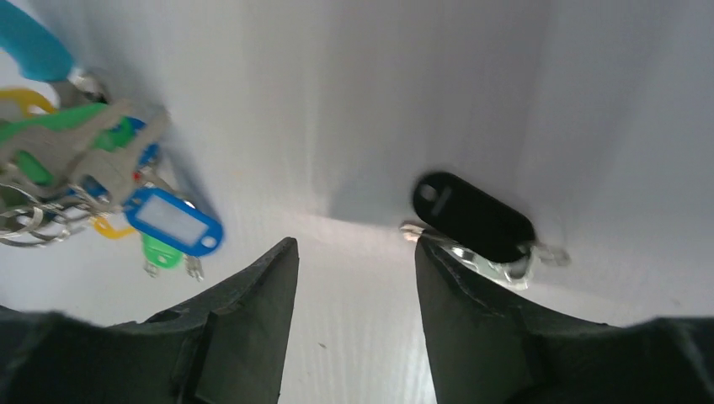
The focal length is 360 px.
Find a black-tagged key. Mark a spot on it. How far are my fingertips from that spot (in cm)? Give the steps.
Where the fingertips would meet: pixel (355, 244), depth ≈ 14.9 cm
Black-tagged key: pixel (474, 219), depth ≈ 13.5 cm
Ahead = object depth - fingertip depth = 13.5 - 14.9 = -1.4 cm
Right of the fingertips ≈ 4.4 cm
Down from the fingertips ≈ -1.1 cm
Total distance = √(ahead² + right² + down²) = √((-1.4)² + 4.4² + (-1.1)²) = 4.7 cm
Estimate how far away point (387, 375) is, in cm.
18.7
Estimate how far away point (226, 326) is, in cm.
6.9
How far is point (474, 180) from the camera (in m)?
0.132
